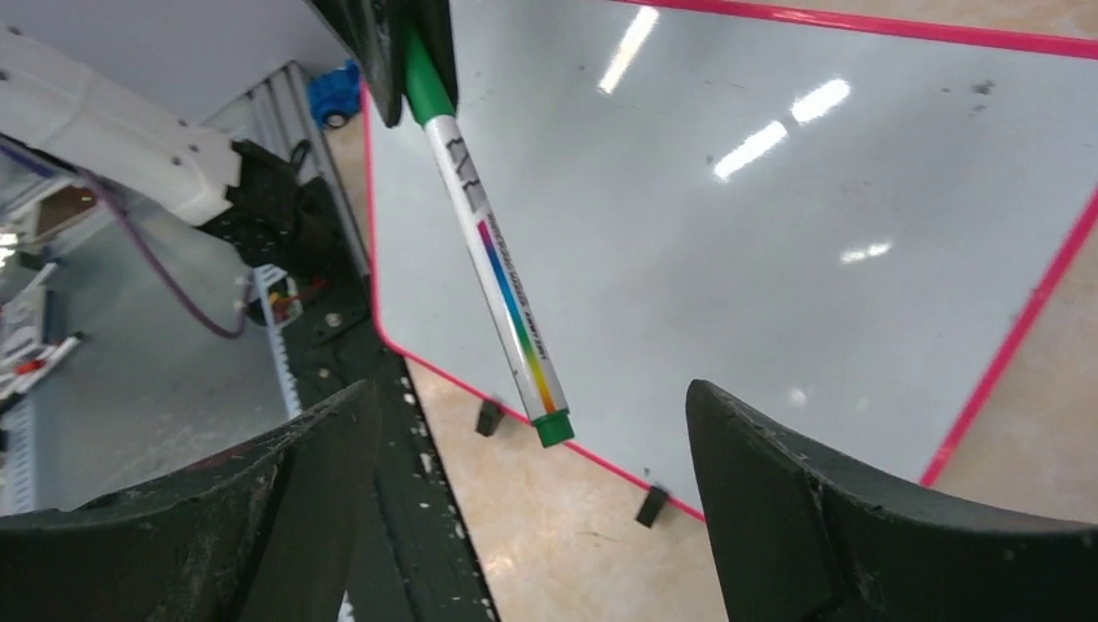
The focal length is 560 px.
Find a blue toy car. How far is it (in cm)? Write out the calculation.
Location: (333, 87)
Opposite edges: (333, 70), (336, 127)
Apparent span = √((336 − 333)² + (127 − 70)²) = 57 px
Actual span ≈ 6.3 cm
Depth = focal length × actual span / apparent span = 560 × 6.3 / 57 = 61.9 cm
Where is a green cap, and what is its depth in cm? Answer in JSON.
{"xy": [554, 426], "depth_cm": 13.7}
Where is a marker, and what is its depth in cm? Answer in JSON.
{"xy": [429, 100], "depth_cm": 16.5}
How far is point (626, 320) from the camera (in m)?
0.35
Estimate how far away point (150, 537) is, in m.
0.06
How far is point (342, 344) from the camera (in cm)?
55.6
